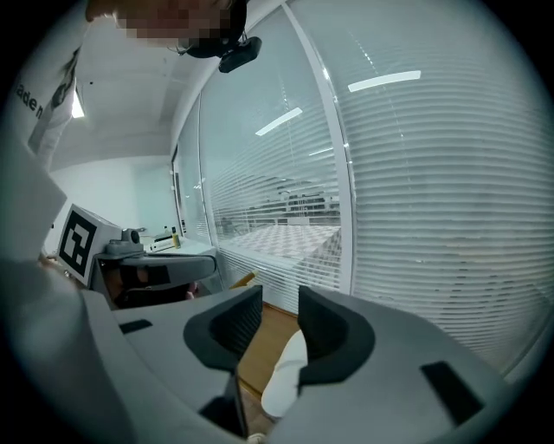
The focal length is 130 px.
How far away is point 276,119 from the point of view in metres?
0.440

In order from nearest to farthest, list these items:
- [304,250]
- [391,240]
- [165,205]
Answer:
[391,240]
[304,250]
[165,205]

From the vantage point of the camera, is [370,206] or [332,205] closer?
[370,206]

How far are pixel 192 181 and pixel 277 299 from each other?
1285mm

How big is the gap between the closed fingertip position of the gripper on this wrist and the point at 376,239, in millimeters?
343

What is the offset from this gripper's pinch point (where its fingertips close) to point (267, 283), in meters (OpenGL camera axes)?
(-0.065, -0.277, -0.568)

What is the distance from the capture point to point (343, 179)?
332mm

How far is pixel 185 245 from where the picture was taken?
1.035 meters

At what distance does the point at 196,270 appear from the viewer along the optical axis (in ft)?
0.417

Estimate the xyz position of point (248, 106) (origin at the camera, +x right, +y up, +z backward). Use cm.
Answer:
(-16.2, 58.3, -51.6)

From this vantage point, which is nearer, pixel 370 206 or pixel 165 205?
pixel 370 206

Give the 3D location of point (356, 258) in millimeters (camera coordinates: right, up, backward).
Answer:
(229, -109, -355)

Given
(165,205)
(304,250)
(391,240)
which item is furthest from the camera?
(165,205)

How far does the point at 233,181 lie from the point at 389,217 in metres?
0.714

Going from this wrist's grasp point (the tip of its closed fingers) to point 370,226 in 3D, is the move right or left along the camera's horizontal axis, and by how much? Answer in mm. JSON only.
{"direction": "right", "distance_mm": 257}

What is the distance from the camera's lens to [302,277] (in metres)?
0.509

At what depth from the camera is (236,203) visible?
705 millimetres

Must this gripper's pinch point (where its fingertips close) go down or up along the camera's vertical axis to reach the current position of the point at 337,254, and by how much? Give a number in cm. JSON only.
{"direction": "down", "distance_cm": 5.0}

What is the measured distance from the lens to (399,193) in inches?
10.16

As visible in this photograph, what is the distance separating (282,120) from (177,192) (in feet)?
8.704

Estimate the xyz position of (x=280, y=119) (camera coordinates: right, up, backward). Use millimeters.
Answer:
(2, 401, -429)

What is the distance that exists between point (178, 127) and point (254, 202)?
208.5 centimetres

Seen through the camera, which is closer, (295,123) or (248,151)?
(295,123)

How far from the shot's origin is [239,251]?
2.578 feet

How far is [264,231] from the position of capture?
1.982ft

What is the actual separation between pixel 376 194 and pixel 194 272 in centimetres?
41.1

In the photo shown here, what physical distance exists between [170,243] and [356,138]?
148.3 centimetres
